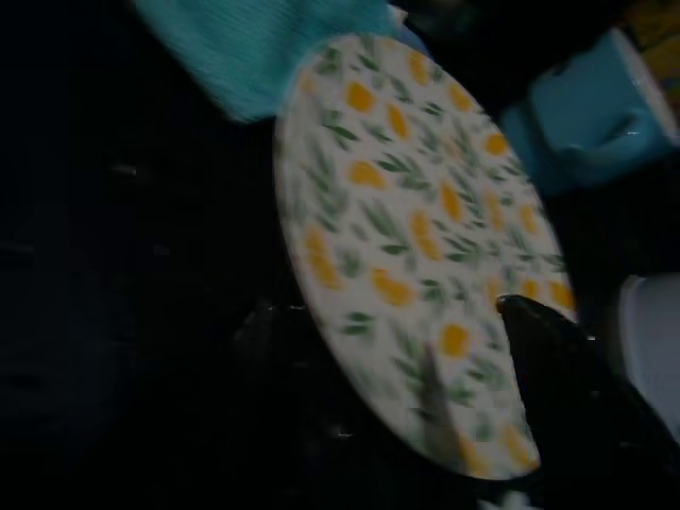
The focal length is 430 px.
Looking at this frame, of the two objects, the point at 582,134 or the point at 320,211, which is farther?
the point at 582,134

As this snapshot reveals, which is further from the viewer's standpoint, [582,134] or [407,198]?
[582,134]

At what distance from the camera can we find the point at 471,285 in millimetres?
218

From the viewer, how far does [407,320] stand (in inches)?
6.95

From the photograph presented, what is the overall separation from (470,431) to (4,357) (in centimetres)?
15.7

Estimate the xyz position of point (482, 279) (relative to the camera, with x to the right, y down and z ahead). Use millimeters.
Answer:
(74, 14, 226)

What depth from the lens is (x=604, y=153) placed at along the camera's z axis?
279mm

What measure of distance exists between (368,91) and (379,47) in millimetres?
32

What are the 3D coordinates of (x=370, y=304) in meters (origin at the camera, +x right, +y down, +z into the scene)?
(0.011, 0.020, 0.164)

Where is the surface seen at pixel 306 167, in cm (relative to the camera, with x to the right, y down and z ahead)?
(-1.4, -3.3, 16.5)

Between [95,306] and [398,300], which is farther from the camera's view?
[398,300]

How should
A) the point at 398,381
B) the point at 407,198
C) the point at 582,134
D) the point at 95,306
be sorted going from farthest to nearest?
the point at 582,134 > the point at 407,198 > the point at 398,381 > the point at 95,306

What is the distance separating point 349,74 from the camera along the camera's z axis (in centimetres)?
20.8

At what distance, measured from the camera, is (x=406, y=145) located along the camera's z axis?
0.23 metres

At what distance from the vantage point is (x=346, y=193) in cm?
18.1

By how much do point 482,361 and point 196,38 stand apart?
18.0 centimetres

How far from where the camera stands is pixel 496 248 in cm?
24.8

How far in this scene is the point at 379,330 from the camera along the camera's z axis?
16.1cm

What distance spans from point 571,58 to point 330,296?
0.26m

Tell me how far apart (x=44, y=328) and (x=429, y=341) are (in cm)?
13.5

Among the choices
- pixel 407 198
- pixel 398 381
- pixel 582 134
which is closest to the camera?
pixel 398 381

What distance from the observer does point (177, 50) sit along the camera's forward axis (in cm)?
15.4

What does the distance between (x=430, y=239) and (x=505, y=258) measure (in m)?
0.06
